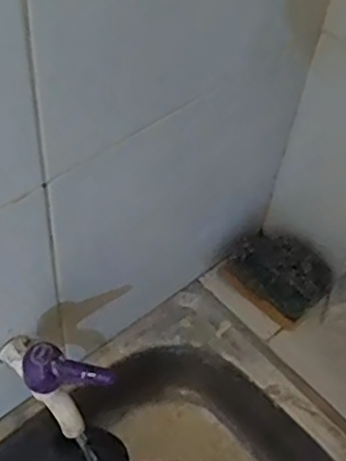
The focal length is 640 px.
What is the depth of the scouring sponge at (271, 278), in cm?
73.5
